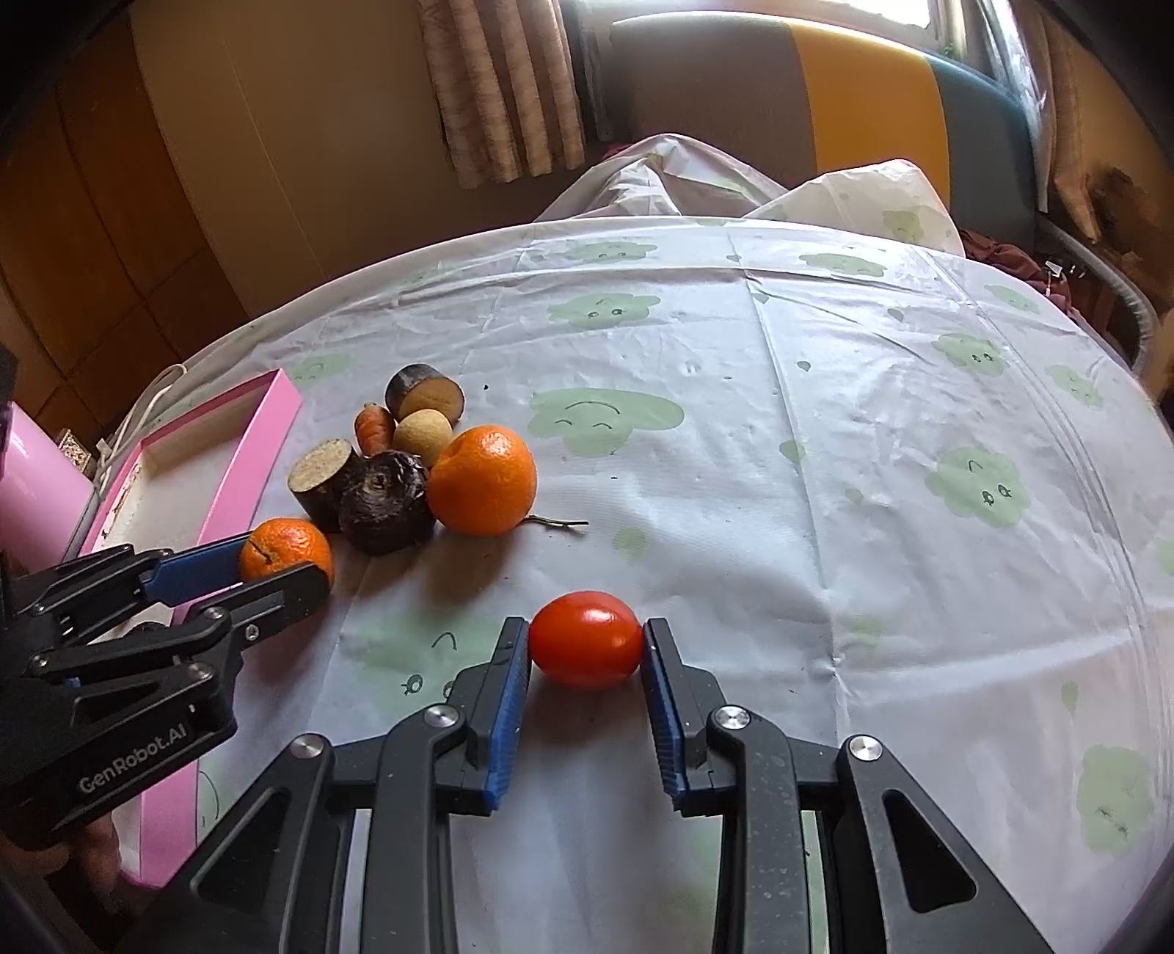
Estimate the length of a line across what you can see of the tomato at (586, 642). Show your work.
Actual span ≈ 2.6 cm
Edges: (586, 591), (586, 689)
Span in pixels = 689 - 591 = 98 px
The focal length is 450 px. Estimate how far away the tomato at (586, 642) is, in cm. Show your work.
Depth = focal length × actual span / span in pixels = 450 × 2.6 / 98 = 11.9 cm
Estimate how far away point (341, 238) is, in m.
1.065
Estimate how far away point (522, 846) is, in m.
0.096
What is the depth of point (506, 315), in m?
0.268
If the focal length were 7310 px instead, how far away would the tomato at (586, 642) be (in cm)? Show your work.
Depth = focal length × actual span / span in pixels = 7310 × 2.6 / 98 = 193.9 cm
